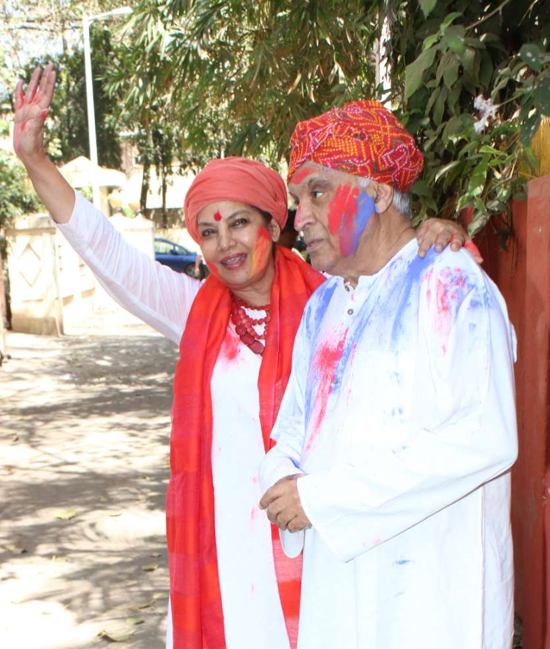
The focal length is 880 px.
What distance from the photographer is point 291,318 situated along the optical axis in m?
2.76

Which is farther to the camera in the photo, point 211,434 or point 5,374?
point 5,374

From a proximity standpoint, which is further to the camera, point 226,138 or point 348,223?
point 226,138

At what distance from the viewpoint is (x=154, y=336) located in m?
16.1

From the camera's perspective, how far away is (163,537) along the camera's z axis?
5.75m

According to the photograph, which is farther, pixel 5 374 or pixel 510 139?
pixel 5 374

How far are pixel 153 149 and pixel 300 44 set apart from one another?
79.6ft

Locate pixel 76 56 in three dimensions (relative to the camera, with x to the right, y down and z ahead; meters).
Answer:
(-6.68, -8.99, 29.48)

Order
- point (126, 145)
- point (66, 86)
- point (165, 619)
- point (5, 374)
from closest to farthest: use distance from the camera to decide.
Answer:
point (165, 619)
point (5, 374)
point (66, 86)
point (126, 145)

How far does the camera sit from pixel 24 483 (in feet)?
22.6

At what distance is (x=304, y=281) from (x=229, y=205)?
0.37 meters

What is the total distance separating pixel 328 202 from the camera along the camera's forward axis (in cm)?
208

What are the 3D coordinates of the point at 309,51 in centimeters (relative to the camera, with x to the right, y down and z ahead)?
(31, -246, 790)

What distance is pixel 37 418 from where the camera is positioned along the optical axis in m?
9.15

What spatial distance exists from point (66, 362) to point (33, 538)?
7300mm

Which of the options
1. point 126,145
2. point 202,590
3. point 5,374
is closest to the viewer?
point 202,590

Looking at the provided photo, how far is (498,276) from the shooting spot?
3818 millimetres

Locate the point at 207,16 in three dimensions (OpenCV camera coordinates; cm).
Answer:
(-61, -277, 788)

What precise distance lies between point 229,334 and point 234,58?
688 cm

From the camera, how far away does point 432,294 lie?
1.84m

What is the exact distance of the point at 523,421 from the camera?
3.28 m

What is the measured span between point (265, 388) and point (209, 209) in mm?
582

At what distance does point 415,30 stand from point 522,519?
2.25m
